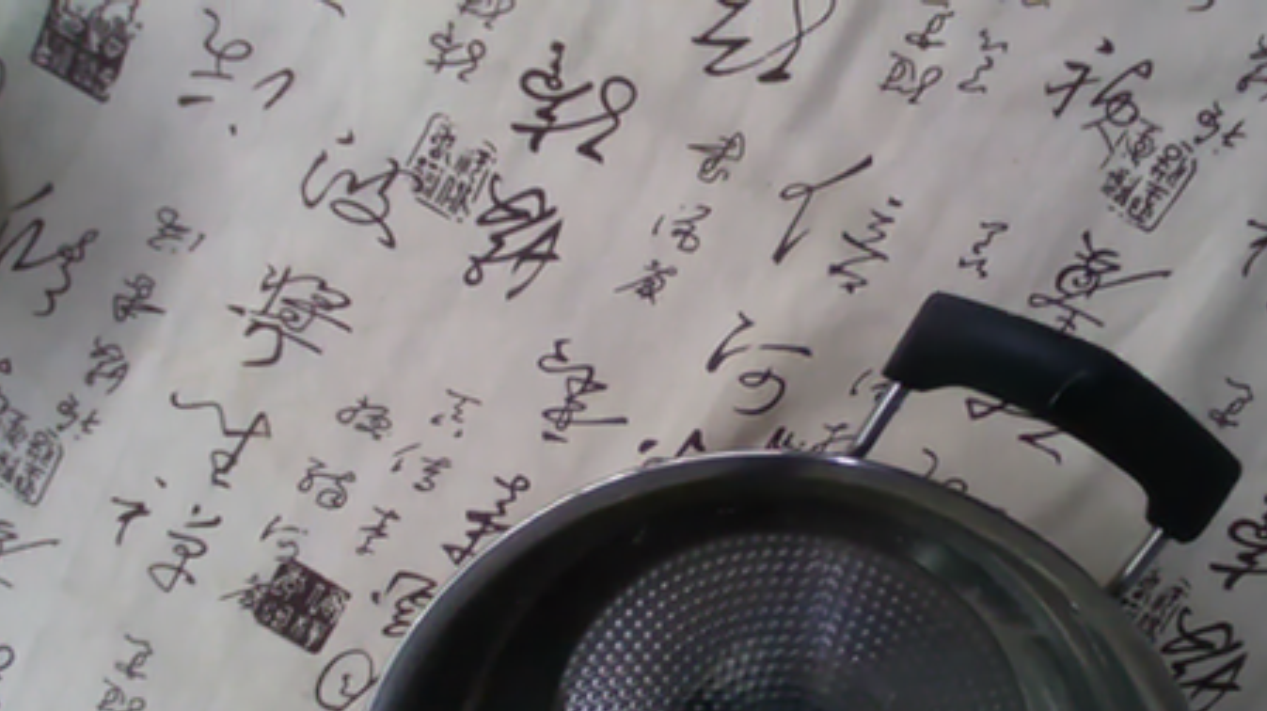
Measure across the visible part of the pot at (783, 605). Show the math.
Physical size ≈ 22.5 cm
Edge pixels: (432, 602), (1155, 653)
Apparent size = sqrt((1155 - 432)^2 + (653 - 602)^2) = 725 px
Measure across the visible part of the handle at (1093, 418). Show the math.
Physical size ≈ 10.2 cm
Edge pixels: (916, 318), (1227, 494)
Apparent size = sqrt((1227 - 916)^2 + (494 - 318)^2) = 357 px
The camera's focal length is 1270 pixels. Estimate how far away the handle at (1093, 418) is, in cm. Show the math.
Distance from the camera = focal length * physical size / apparent size = 1270 * 10.2 / 357 = 36.3 cm
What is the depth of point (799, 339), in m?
0.465
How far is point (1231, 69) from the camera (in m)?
0.441
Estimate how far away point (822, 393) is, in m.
0.471
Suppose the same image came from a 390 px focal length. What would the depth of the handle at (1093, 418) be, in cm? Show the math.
Distance from the camera = focal length * physical size / apparent size = 390 * 10.2 / 357 = 11.1 cm
